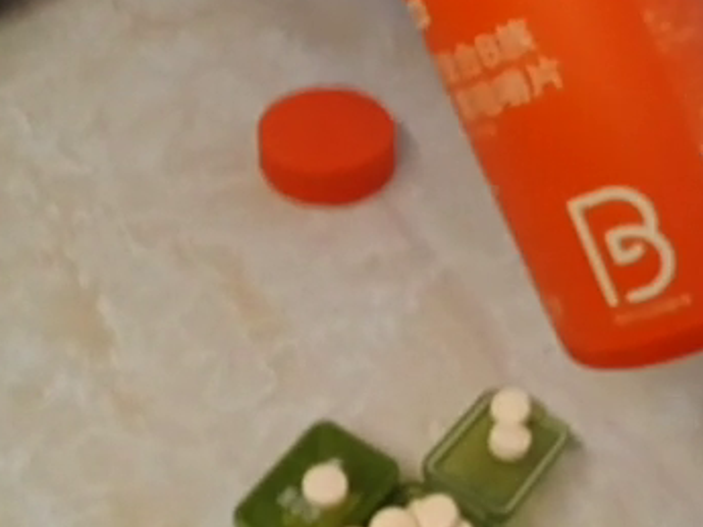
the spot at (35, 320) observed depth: 0.340 m
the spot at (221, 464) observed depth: 0.302 m
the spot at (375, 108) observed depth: 0.390 m
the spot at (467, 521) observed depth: 0.267 m
